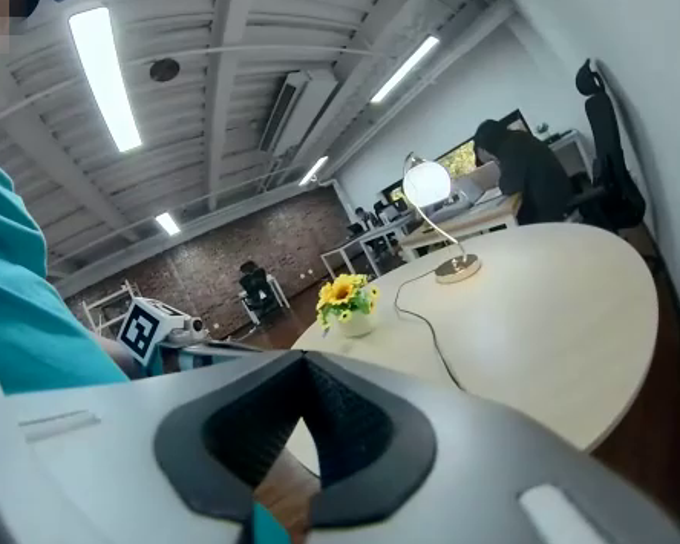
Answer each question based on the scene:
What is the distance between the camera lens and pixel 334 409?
89 mm

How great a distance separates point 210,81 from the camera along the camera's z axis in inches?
68.90

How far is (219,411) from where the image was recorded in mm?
60

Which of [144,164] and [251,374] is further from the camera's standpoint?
[144,164]

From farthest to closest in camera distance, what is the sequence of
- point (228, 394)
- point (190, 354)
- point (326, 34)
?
point (326, 34), point (190, 354), point (228, 394)

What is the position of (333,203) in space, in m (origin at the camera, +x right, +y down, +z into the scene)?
(-0.144, -1.646, 5.364)

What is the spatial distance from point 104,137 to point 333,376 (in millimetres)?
3353

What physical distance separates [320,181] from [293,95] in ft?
8.74

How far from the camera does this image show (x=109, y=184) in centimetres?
215.8

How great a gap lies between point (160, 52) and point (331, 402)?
2827mm

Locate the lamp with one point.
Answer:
(428, 183)

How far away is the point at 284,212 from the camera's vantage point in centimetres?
512.3

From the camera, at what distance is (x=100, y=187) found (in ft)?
6.82

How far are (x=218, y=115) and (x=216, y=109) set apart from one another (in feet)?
0.35

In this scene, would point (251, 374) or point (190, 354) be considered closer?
point (251, 374)

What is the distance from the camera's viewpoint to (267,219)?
4.99 m

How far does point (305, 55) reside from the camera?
2156 mm

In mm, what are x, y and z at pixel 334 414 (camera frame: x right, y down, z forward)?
(-1, 58, 90)
